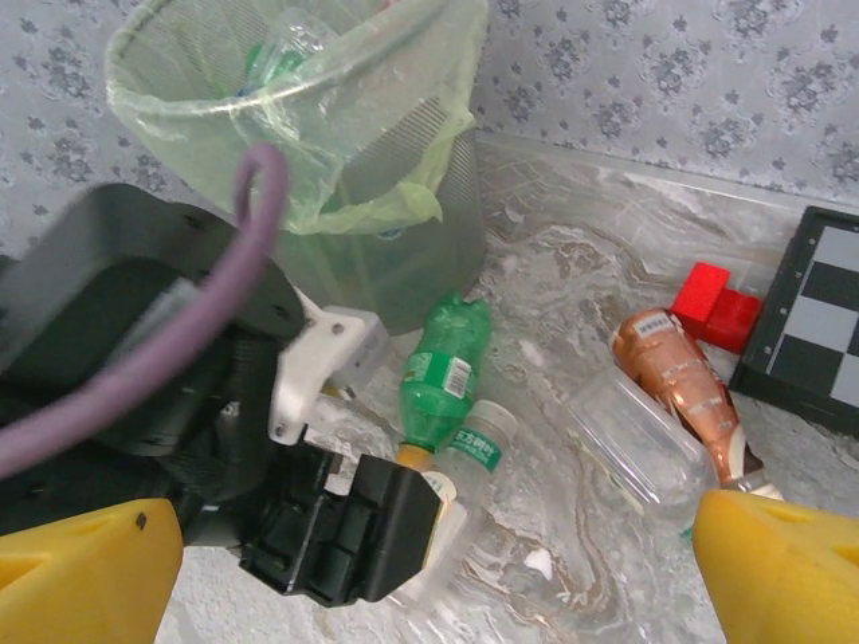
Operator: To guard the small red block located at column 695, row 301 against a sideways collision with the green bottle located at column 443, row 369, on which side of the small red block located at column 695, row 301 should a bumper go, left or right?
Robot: Left
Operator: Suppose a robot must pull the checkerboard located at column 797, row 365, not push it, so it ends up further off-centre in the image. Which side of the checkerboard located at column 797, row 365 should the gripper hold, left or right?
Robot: Right
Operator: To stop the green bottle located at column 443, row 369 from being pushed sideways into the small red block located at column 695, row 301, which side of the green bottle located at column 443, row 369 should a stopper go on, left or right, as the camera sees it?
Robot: Right
